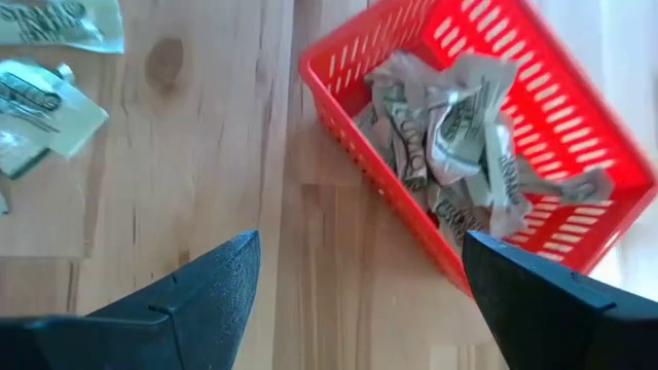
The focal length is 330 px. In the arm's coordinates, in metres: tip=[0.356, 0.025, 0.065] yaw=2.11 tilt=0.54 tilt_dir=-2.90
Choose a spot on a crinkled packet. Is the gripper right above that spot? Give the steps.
Crinkled packet: at (78, 24)
Spot straight below the gripper: (330, 242)
Gap right in the image: about -0.130 m
Gap up in the image: about 0.108 m
Image right, in the arm's axes = (cos(yaw), sin(yaw)) = (cos(2.11), sin(2.11)) = (-0.513, 0.858)
Image up, in the arm's axes = (-sin(yaw), cos(yaw)) = (-0.858, -0.513)
Move = gap right * image right + gap up * image up = -0.130 * (-0.513, 0.858) + 0.108 * (-0.858, -0.513) = (-0.026, -0.167) m
Goal = tip + move = (0.356, 0.025) + (-0.026, -0.167) = (0.330, -0.142) m
Distance to move = sqrt((-0.026)^2 + (-0.167)^2) = 0.169 m
Lined up (within 0.02 m)? 0.169 >= 0.02, so no
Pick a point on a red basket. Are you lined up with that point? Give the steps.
Red basket: at (572, 139)
Spot straight below the gripper: (330, 242)
Gap right in the image: about 0.126 m
Gap up in the image: about 0.055 m
Image right, in the arm's axes = (cos(yaw), sin(yaw)) = (cos(2.11), sin(2.11)) = (-0.513, 0.858)
Image up, in the arm's axes = (-sin(yaw), cos(yaw)) = (-0.858, -0.513)
Move = gap right * image right + gap up * image up = 0.126 * (-0.513, 0.858) + 0.055 * (-0.858, -0.513) = (-0.112, 0.080) m
Goal = tip + move = (0.356, 0.025) + (-0.112, 0.080) = (0.244, 0.105) m
Distance to move = sqrt((-0.112)^2 + 0.080^2) = 0.138 m
Lined up (within 0.02 m)? 0.138 >= 0.02, so no
